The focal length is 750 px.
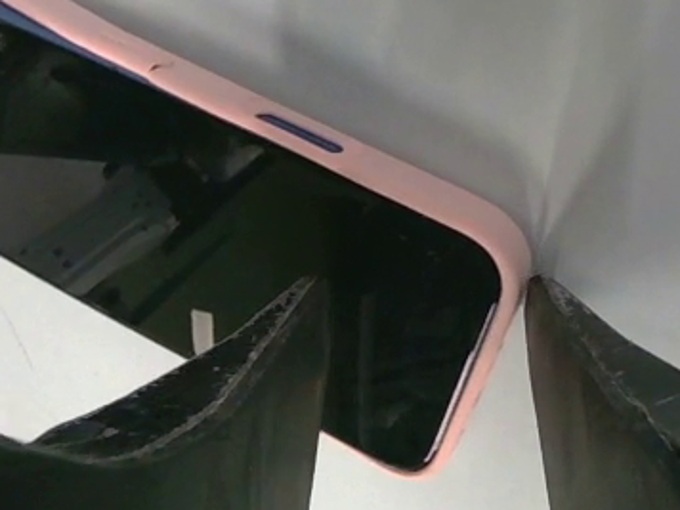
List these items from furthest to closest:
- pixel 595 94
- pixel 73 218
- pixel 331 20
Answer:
pixel 73 218
pixel 331 20
pixel 595 94

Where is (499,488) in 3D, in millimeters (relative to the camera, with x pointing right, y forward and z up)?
(39, 182, -57)

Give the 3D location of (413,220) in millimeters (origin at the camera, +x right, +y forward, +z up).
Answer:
(15, 146, 7)

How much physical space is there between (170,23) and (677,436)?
14.0cm

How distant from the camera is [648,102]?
119 mm

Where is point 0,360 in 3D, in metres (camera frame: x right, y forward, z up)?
(-0.121, 0.288, -0.037)

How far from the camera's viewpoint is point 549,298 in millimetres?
125

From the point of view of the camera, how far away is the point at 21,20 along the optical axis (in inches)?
6.80

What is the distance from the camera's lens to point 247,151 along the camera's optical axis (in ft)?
0.519

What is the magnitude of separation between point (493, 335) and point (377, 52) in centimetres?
6.1

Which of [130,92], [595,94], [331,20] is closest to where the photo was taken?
[595,94]

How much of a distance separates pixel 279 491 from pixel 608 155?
7.8 cm

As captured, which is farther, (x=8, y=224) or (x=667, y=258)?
(x=8, y=224)

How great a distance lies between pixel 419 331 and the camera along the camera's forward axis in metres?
0.159

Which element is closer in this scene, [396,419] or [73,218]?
[396,419]

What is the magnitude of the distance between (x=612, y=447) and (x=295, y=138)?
9.5 cm

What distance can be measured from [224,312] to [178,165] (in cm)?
3.9

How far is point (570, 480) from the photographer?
0.102m

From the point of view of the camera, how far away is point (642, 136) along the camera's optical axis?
0.403 feet

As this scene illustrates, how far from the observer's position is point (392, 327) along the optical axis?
161mm

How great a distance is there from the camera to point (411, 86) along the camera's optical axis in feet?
0.470

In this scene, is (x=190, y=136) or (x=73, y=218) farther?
(x=73, y=218)

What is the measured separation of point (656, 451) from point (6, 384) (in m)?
0.277
